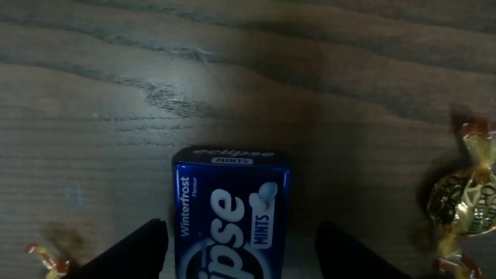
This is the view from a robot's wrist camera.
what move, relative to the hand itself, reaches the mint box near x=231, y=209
Left 0.5 centimeters, up 1.6 centimeters, back 1.2 centimeters.
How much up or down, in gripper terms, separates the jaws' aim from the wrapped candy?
Up 1.3 centimeters.
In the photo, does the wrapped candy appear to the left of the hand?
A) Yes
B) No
B
